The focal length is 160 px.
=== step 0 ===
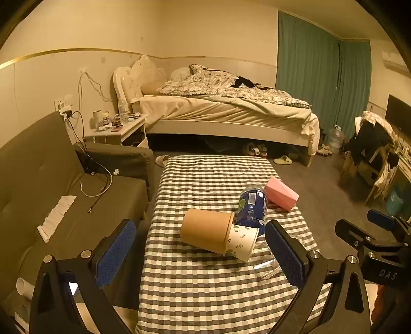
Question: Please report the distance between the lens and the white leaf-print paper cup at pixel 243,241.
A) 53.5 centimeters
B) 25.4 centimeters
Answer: B) 25.4 centimeters

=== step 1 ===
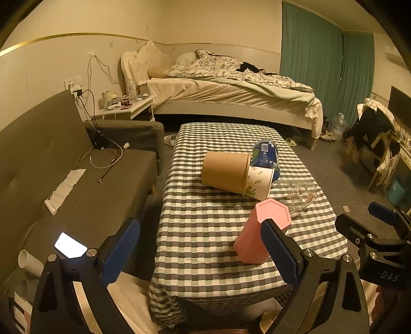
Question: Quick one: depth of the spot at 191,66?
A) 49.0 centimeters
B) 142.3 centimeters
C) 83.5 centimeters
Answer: B) 142.3 centimeters

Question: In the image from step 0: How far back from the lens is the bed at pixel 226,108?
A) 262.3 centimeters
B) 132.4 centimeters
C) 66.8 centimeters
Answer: B) 132.4 centimeters

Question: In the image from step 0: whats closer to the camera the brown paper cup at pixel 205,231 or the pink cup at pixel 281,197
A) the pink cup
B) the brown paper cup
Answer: B) the brown paper cup

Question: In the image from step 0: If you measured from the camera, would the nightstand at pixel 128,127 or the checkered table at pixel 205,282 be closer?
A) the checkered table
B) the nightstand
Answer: A) the checkered table

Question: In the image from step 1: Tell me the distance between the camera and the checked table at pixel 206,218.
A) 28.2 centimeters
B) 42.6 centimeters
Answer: A) 28.2 centimeters

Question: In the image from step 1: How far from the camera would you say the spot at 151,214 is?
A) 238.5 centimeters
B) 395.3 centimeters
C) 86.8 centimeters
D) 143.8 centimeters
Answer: C) 86.8 centimeters

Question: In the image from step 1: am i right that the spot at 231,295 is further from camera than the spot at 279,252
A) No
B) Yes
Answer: B) Yes

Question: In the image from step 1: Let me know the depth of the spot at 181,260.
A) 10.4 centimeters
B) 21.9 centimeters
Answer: B) 21.9 centimeters

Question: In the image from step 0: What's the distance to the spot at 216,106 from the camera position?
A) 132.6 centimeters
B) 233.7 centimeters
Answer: A) 132.6 centimeters

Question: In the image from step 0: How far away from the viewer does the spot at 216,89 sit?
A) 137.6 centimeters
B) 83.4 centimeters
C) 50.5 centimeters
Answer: A) 137.6 centimeters

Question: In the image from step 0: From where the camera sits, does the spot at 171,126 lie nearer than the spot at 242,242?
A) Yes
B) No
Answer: B) No

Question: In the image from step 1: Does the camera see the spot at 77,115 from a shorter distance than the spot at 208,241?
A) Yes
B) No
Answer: B) No

